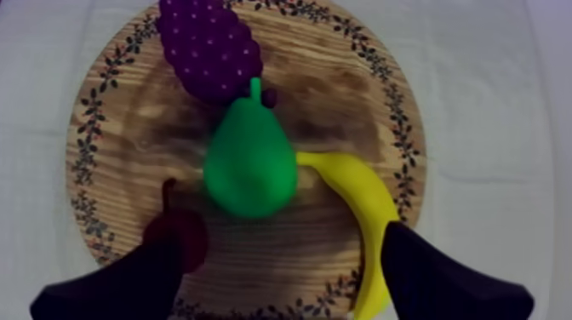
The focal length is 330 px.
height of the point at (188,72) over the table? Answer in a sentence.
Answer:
It's 40 millimeters up.
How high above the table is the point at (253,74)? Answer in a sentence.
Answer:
It's 33 millimeters up.
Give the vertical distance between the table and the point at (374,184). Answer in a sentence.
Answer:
Its height is 31 millimeters.
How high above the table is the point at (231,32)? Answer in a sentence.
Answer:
It's 40 millimeters up.
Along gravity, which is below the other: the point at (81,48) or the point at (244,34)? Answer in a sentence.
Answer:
It's the point at (81,48).
